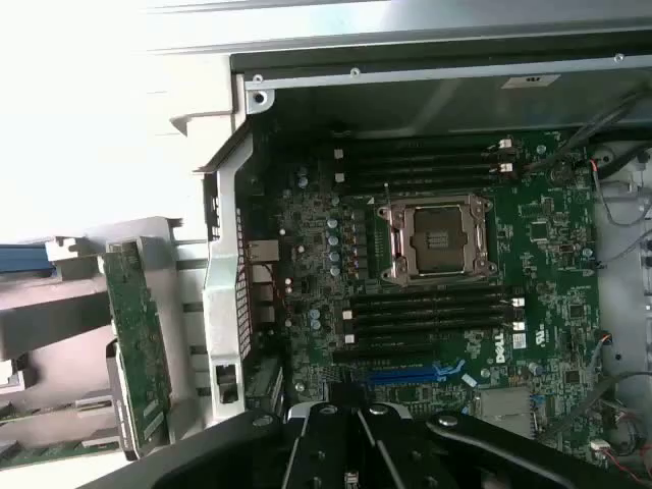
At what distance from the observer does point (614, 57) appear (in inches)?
8.93

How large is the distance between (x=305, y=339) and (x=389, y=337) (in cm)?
7.5

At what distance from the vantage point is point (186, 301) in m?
0.372

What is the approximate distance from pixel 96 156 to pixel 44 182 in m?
0.054

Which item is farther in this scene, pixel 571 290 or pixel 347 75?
pixel 571 290

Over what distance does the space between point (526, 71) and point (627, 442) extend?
34.7 cm

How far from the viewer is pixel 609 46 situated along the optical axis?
0.226 m

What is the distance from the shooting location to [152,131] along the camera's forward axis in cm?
37.1

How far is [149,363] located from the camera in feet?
1.064

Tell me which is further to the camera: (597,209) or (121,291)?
(597,209)

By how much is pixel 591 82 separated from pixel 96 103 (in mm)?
404

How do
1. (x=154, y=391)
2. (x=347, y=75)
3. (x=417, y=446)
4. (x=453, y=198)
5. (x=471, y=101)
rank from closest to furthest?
(x=417, y=446), (x=347, y=75), (x=471, y=101), (x=154, y=391), (x=453, y=198)

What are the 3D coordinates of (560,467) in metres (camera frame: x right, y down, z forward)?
(0.047, 0.044, 0.079)

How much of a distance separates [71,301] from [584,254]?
1.430ft

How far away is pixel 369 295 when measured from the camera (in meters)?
0.353

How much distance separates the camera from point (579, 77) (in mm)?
247

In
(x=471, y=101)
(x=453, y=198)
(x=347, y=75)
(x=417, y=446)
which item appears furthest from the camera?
(x=453, y=198)

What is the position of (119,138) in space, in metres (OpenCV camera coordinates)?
(-0.191, -0.104, 0.371)

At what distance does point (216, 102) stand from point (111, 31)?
0.255 m

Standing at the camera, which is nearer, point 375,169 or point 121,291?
point 121,291

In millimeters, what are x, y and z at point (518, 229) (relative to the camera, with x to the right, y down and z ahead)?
(173, -18, 357)

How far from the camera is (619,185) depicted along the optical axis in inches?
14.76

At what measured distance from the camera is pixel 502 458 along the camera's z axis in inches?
3.33
